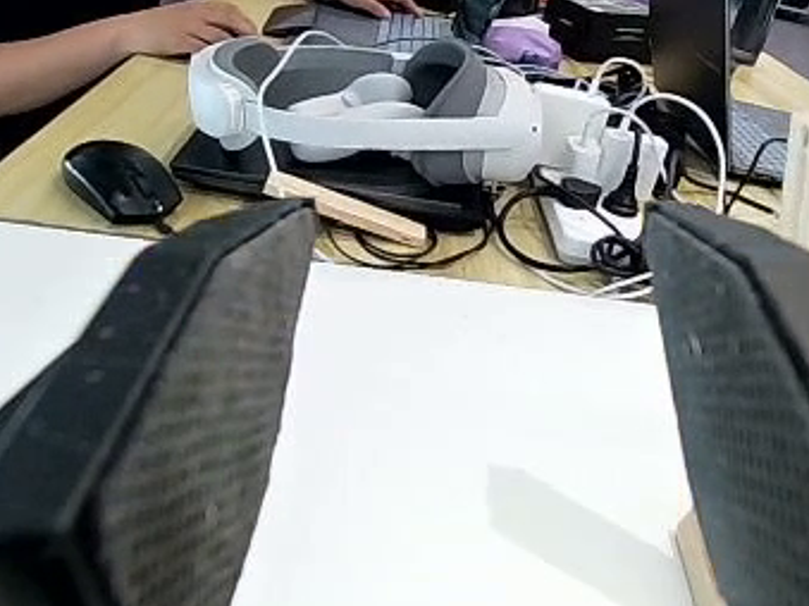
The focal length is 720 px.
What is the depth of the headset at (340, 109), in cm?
63.0
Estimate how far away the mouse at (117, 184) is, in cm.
56.8
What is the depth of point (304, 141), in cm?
55.7
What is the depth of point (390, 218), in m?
0.585
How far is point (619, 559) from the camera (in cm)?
34.9
